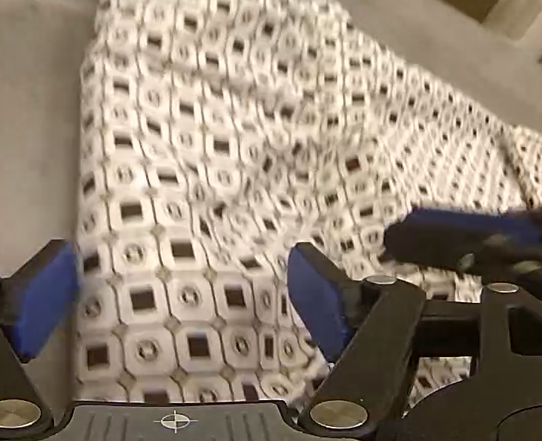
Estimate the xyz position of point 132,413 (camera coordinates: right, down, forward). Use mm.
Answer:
(-17, 26, 68)

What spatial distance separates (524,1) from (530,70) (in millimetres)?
1350

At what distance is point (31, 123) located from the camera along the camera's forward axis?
205mm

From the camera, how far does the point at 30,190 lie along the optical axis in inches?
7.34

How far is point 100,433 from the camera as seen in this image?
64 millimetres

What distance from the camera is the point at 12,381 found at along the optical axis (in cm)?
6.9

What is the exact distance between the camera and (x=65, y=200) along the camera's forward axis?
193mm

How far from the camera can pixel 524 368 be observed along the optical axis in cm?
7.4

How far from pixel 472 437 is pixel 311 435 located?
21mm

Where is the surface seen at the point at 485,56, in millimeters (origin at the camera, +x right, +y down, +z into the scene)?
(294, -207, 683)

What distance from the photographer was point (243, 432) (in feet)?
0.218

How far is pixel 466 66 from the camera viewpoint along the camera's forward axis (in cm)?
58.4

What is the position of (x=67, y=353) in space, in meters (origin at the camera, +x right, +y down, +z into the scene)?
(-0.055, 0.039, 0.146)

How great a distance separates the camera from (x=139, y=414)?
0.222ft
